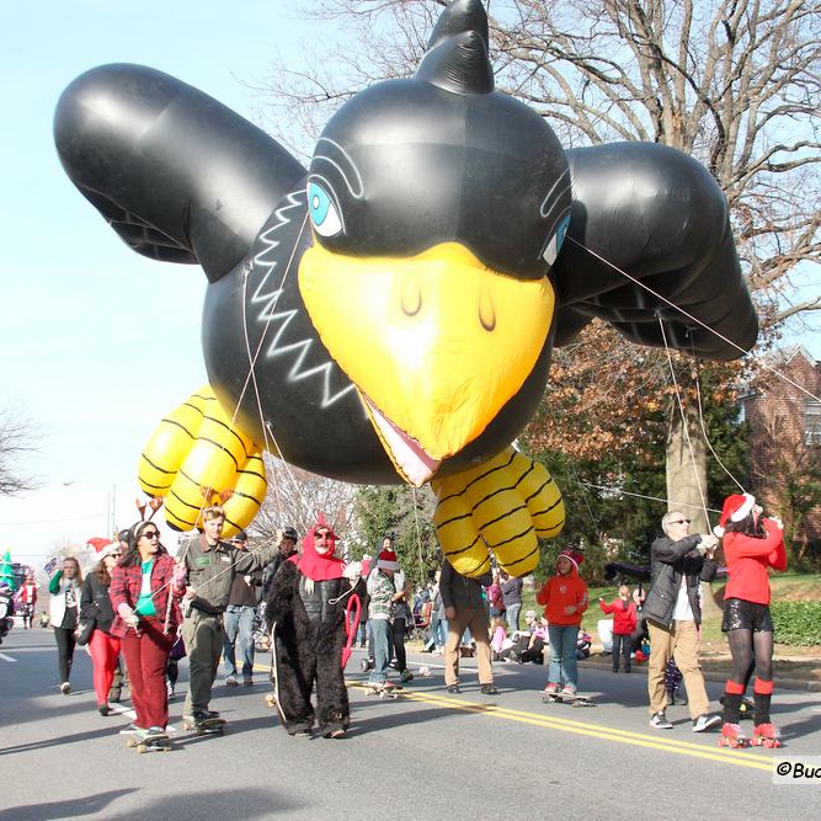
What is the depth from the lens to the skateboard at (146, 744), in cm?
803.1
